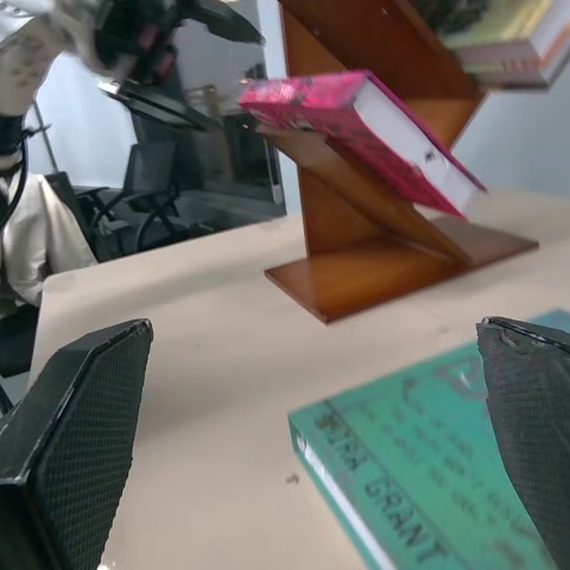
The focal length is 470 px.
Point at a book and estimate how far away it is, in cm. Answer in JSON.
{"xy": [348, 107], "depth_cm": 33.1}
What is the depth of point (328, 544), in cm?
24.9
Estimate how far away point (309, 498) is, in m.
0.278
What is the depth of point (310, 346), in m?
0.423
